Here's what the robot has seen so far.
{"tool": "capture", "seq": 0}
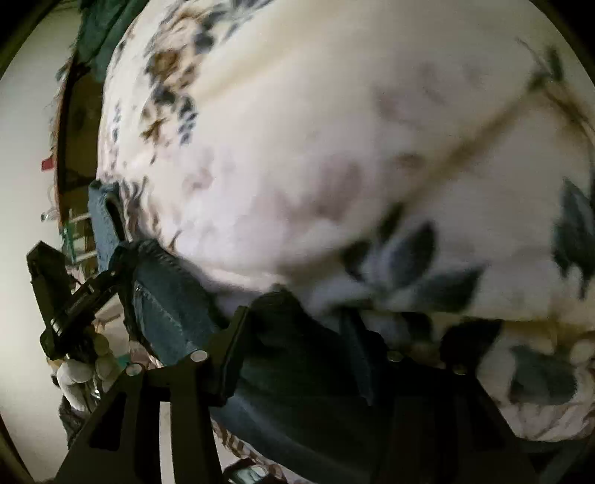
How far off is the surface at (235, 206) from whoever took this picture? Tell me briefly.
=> Depth: 142 millimetres.
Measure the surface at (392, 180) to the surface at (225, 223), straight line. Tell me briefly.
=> I get 110 millimetres.
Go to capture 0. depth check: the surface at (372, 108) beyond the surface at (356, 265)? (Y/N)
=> N.
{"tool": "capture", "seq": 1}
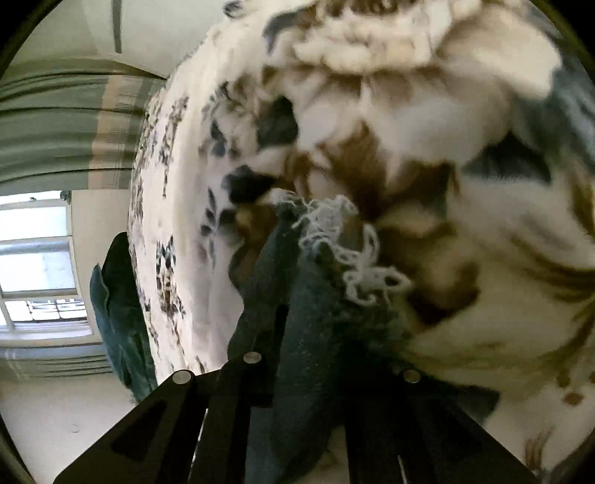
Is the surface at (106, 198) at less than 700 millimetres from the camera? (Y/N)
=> N.
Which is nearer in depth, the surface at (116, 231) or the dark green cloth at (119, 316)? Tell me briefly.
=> Going with the dark green cloth at (119, 316).
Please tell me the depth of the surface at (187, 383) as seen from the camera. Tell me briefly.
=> The depth is 64 millimetres.
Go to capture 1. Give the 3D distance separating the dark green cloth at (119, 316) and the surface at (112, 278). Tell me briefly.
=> Roughly 204 millimetres in a straight line.
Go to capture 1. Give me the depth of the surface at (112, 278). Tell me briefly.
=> I'd estimate 884 millimetres.
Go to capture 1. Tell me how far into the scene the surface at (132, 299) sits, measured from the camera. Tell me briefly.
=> The depth is 891 millimetres.
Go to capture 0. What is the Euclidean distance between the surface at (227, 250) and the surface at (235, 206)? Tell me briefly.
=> Approximately 34 millimetres.
